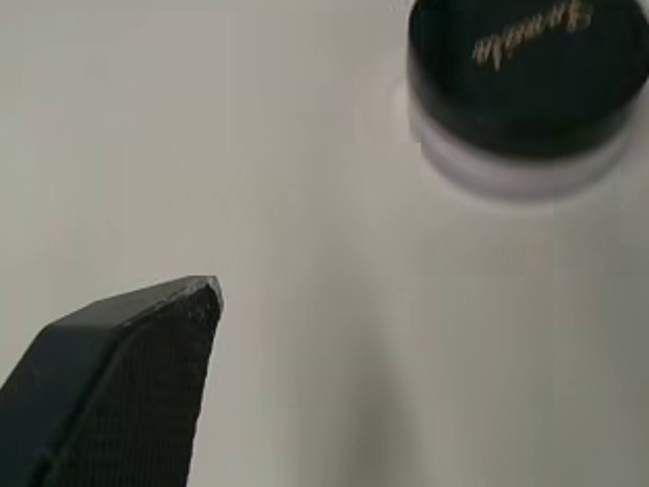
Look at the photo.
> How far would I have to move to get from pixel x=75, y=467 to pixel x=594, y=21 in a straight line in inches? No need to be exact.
Approx. 6 in.
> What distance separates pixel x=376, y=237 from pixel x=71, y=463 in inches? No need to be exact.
Approx. 4 in.
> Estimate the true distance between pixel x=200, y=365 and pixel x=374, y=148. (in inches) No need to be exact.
Approx. 4 in.
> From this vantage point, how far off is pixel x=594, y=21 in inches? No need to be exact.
Approx. 7 in.
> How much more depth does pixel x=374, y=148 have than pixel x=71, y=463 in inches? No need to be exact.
Approx. 4 in.
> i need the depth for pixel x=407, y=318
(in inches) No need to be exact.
Approx. 6 in.
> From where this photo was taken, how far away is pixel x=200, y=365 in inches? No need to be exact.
Approx. 4 in.
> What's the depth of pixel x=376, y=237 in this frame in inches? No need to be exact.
Approx. 6 in.
